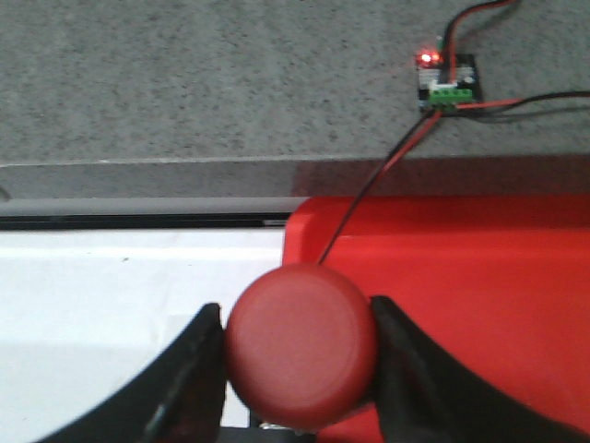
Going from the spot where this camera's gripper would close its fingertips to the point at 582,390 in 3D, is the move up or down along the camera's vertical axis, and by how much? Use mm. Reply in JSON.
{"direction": "down", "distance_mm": 68}

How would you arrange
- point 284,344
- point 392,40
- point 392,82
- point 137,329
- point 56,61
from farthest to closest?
1. point 56,61
2. point 137,329
3. point 392,40
4. point 392,82
5. point 284,344

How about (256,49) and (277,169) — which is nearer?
(277,169)

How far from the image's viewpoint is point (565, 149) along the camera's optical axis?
0.766 feet

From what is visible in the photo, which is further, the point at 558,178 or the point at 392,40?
the point at 392,40

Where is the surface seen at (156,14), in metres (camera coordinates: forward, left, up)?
(0.361, 0.107, 0.155)

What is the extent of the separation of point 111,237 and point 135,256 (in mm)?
31

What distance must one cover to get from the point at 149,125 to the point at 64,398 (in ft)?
0.612

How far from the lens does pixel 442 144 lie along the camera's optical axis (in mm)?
246

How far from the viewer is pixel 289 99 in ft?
0.937

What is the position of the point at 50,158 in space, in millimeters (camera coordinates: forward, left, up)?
(291, 154, 33)

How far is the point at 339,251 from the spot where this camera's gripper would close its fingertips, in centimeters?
20.9

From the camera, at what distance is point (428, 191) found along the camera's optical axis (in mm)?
270

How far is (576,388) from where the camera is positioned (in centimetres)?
25.4

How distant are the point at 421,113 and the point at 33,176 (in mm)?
248

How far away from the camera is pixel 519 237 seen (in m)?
0.303

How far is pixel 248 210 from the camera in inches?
13.80

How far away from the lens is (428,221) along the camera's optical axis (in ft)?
1.004

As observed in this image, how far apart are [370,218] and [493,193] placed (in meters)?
0.080

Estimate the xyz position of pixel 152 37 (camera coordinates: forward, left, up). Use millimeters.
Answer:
(345, 105, 131)

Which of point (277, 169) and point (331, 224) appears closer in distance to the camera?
point (277, 169)

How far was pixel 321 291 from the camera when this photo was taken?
10.2 centimetres

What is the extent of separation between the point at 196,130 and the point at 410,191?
0.448 ft

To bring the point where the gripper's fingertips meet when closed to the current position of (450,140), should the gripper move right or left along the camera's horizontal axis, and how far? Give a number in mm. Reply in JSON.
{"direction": "right", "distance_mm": 83}

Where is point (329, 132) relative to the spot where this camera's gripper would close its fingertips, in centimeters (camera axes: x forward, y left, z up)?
(14.9, -1.9, 7.8)

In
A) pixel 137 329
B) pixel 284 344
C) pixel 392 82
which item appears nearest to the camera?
pixel 284 344

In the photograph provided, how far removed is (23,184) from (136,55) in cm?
12.0
